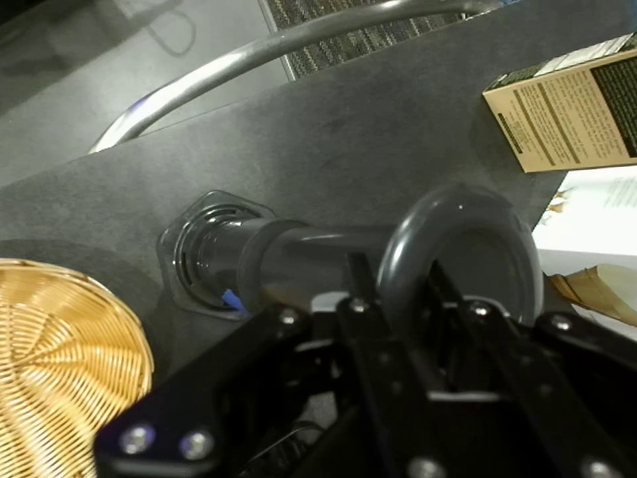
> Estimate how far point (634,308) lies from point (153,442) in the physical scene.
21.5 inches
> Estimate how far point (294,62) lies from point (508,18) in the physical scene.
33.7 inches
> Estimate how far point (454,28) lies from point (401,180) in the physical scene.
6.6 inches
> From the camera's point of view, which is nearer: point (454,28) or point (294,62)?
point (454,28)
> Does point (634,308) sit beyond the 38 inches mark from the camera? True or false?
false
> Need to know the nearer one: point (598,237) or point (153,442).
point (153,442)
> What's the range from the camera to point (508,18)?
20.5 inches
